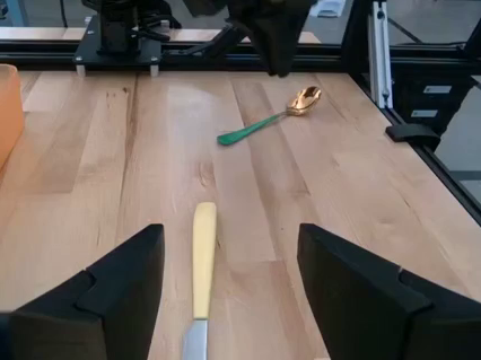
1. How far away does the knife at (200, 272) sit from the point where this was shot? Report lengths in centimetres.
28.0 cm
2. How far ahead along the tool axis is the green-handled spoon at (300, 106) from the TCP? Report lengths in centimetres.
37.5 cm
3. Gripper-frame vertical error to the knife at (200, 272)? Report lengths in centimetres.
down by 10.7 cm
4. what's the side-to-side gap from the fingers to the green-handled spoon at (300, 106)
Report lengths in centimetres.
right by 11.8 cm
